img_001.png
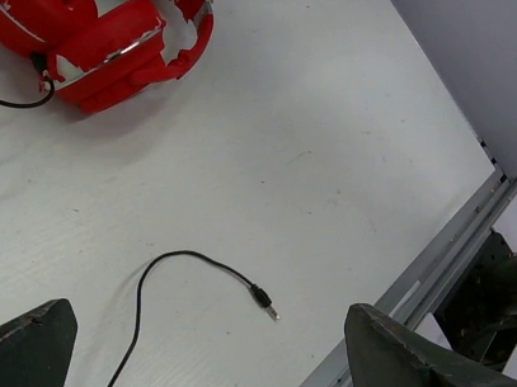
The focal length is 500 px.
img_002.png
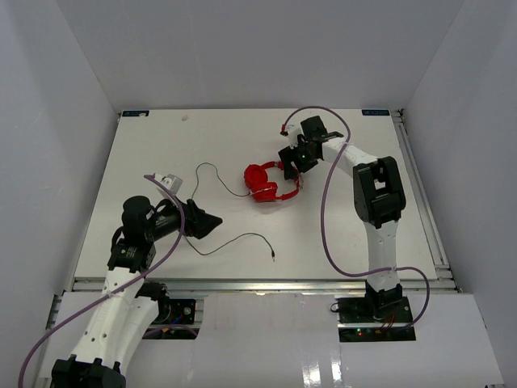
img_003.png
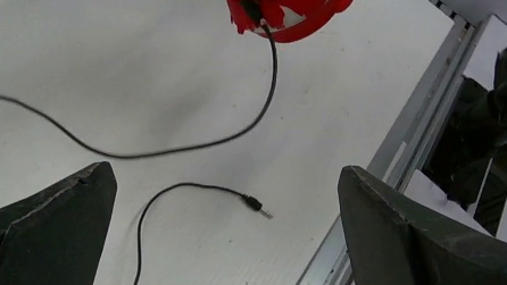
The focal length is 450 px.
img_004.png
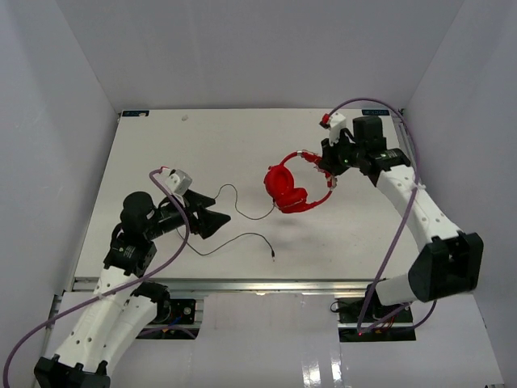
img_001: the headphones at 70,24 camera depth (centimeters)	29.4
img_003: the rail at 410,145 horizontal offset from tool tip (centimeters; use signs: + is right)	+20.9
